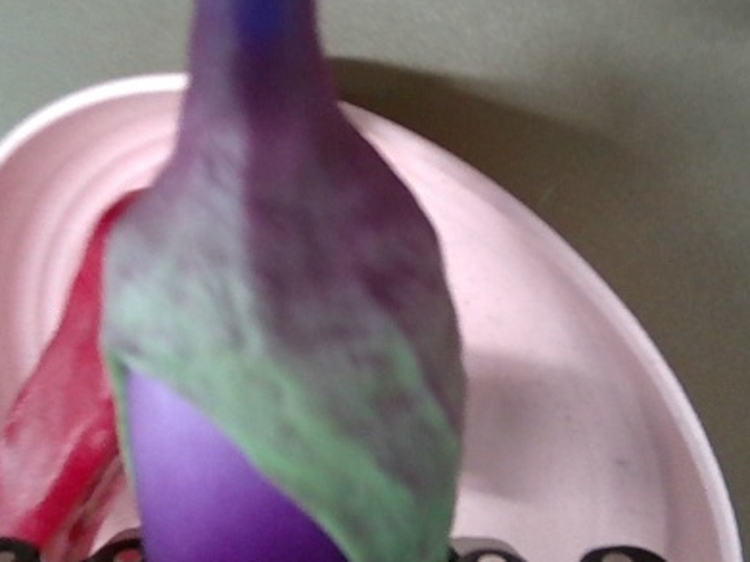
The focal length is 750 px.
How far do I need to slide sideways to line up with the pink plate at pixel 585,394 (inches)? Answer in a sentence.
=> Seen from the wrist camera, the pink plate at pixel 585,394 is offset from the fingertips by 2.2 inches right.
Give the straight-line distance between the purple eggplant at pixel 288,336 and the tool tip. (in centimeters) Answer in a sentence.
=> Measured at the fingertips, my distance to the purple eggplant at pixel 288,336 is 9.5 centimeters.
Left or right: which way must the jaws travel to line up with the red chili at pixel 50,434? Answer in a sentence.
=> The lateral correction needed for the red chili at pixel 50,434 is to the left.
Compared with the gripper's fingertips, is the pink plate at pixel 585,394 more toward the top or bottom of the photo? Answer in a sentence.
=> The pink plate at pixel 585,394 is nearer the top of the photo than the gripper's fingertips.
